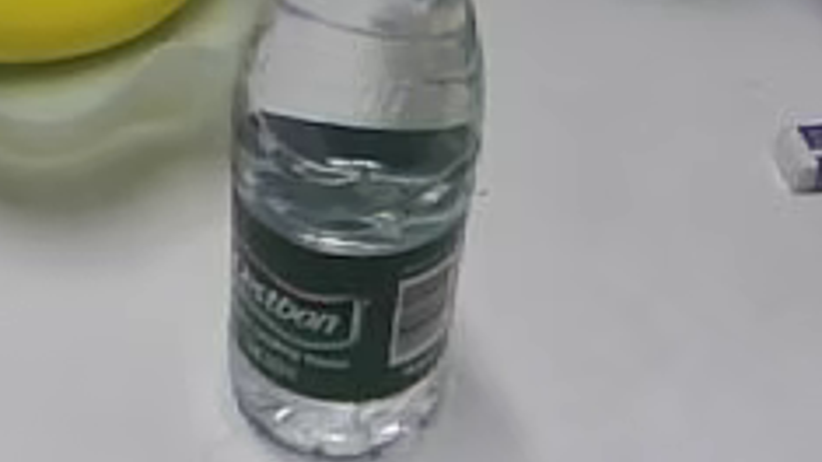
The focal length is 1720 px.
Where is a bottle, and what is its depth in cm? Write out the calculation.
Position in the image: (358, 99)
Opposite edges: (235, 121), (476, 130)
Apparent span = sqrt((476 - 235)^2 + (130 - 121)^2) = 241 px
Real span ≈ 5.4 cm
Depth = focal length * real span / apparent span = 1720 * 5.4 / 241 = 38.5 cm
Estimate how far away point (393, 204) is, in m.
0.386
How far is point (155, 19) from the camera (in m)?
0.556
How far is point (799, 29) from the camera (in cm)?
59.8
